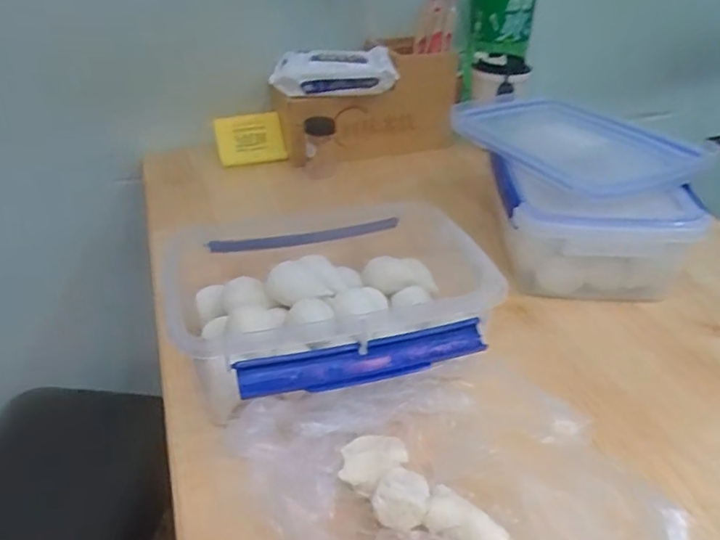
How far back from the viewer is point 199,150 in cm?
86.1

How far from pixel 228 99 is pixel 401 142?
0.875 ft

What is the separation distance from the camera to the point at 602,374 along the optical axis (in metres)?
0.476

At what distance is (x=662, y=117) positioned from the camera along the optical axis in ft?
4.172

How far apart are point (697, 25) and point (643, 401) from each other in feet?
3.306

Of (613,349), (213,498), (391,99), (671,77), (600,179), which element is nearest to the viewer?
(213,498)

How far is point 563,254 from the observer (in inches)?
21.87

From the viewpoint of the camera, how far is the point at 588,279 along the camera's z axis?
569 millimetres

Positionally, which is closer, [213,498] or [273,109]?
[213,498]

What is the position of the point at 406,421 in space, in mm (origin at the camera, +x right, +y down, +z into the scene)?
(34, 111, 420)

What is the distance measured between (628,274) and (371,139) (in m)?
0.433

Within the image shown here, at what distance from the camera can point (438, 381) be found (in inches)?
16.67

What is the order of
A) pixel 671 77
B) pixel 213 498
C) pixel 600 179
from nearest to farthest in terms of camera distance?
pixel 213 498 < pixel 600 179 < pixel 671 77

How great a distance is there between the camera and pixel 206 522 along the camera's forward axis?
1.198 feet

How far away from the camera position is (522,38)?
0.898 m

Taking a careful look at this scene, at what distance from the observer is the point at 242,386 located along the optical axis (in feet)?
1.259

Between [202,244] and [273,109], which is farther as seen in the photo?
[273,109]

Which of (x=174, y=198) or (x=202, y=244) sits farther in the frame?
(x=174, y=198)

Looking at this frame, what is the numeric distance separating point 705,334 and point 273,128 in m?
0.605

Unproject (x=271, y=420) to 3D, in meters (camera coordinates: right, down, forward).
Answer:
(-0.057, 0.098, 0.374)

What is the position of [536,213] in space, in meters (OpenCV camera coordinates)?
(0.167, -0.054, 0.542)

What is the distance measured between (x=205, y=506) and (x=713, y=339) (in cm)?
46.7

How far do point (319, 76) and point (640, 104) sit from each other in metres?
0.842
